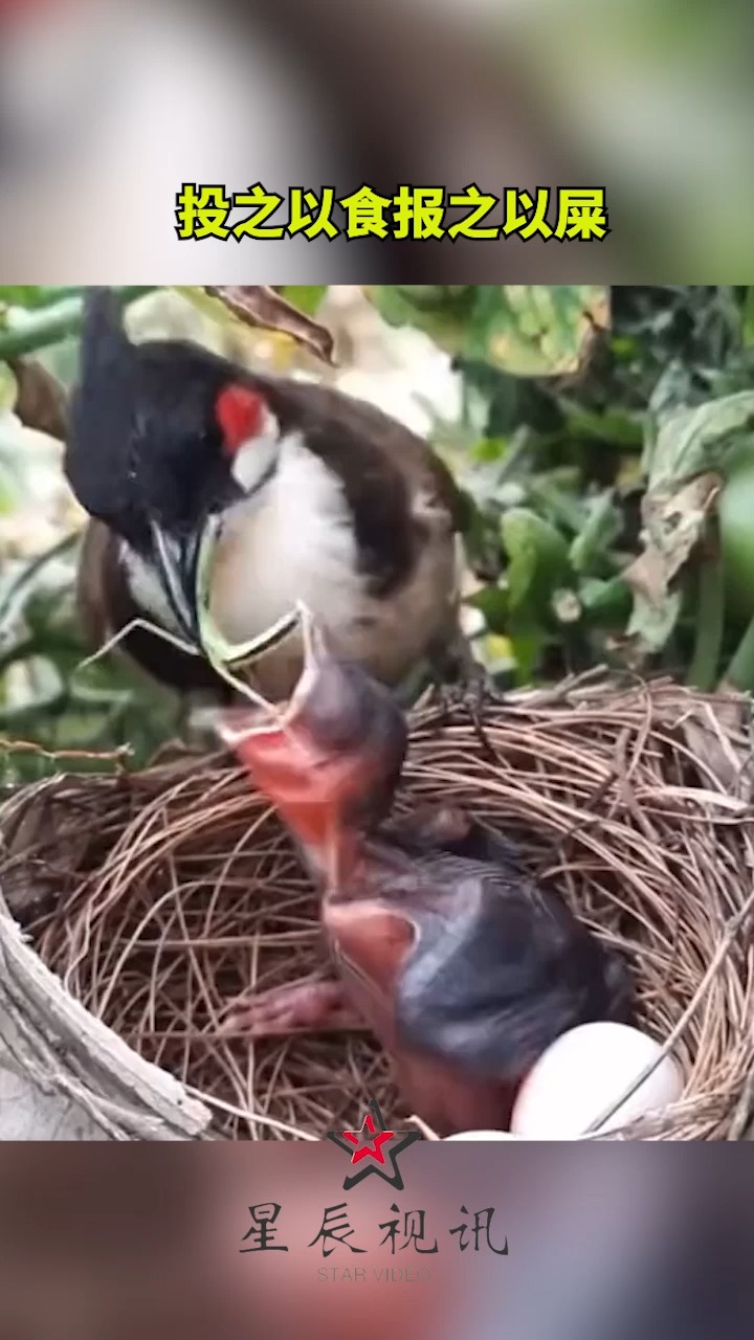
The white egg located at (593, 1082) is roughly 1.4cm across.
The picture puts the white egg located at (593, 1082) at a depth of 24.6cm.
